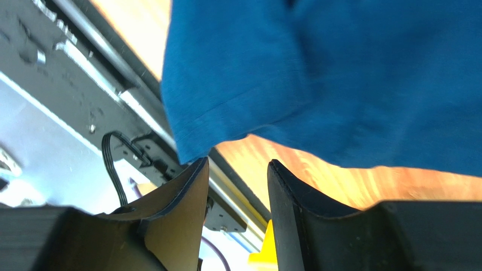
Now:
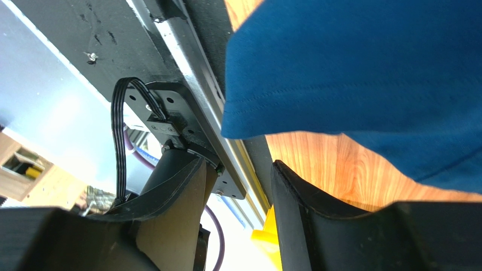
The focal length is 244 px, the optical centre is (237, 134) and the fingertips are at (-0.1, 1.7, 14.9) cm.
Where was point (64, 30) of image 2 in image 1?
[73, 115]
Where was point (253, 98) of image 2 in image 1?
[184, 127]
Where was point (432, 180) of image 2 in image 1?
[346, 162]
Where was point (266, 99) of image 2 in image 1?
[191, 125]
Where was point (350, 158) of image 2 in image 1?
[295, 163]
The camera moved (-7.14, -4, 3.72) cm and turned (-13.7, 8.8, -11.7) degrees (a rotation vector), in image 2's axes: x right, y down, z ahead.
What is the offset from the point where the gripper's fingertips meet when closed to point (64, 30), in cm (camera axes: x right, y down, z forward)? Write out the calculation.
Same point in image 1: (73, 115)
Lens distortion: small
Corrected for the turn = (73, 115) rotated by (13.7, -8.8, 11.7) degrees = (12, 2)
Disparity in x = 12 - 64 = -52 px
Pixels from centre = 12 - 237 = -225 px
Depth = (focal length · move right - pixels from centre · move ahead) / disparity = (244 · (-7.14) - (-225) · 3.72) / (-52) = (-1742.16 - (-837)) / (-52) = -905.16 / (-52) = 17.4 cm
Right of the camera ≈ -12.6 cm
Down from the camera ≈ -7.5 cm
From the fingertips = (right, down, depth) - fingertips = (-12.6, -7.5, 17.4) - (-0.1, 1.7, 14.9) = (-12.5, -9.2, 2.5) cm
Would the fingertips close on that exact spot? no
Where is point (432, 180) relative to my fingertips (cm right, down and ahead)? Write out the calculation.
Same point in image 1: (346, 162)
Lens distortion: small
Corrected for the turn = (346, 162) rotated by (13.7, -8.8, 11.7) degrees = (301, 120)
Disparity in x = 301 - 432 = -131 px
Pixels from centre = 301 - 237 = 64 px
Depth = (focal length · move right - pixels from centre · move ahead) / disparity = (244 · (-7.14) - 64 · 3.72) / (-131) = (-1742.16 - 238.08) / (-131) = -1980.24 / (-131) = 15.1 cm
Right of the camera = (x - centre x) · depth / focal length = (432 - 237) · 15.1 / 244 = 12.1 cm
Down from the camera = (y - centre y) · depth / focal length = (180 - 134) · 15.1 / 244 = 2.8 cm
From the fingertips = (right, down, depth) - fingertips = (12.1, 2.8, 15.1) - (-0.1, 1.7, 14.9) = (12.2, 1.1, 0.2) cm
Would the fingertips close on that exact spot? no
